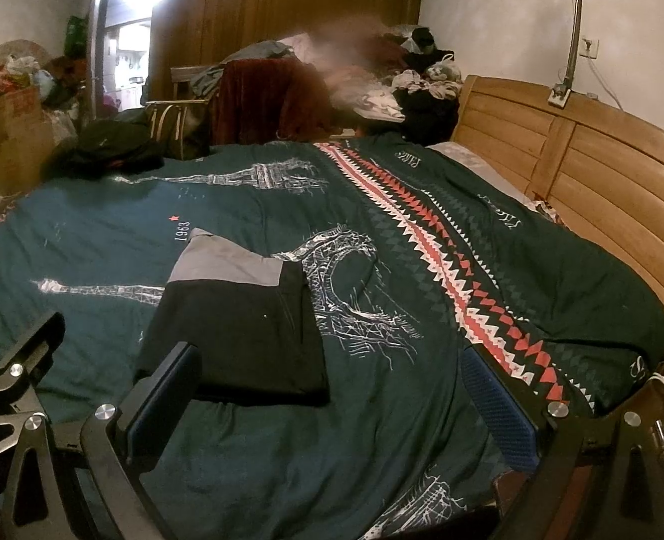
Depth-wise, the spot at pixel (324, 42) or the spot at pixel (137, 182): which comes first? spot at pixel (137, 182)
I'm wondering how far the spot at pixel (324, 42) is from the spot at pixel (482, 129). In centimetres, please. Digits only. 108.2
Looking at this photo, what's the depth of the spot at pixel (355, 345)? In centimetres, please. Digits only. 46.5
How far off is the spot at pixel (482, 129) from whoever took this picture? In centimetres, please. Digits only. 119.9
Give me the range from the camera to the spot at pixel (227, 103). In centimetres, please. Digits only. 137.0
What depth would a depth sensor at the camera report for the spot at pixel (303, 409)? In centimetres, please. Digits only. 37.0
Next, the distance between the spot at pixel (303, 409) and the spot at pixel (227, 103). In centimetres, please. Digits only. 152.9
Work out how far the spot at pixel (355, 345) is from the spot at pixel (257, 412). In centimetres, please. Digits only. 18.3
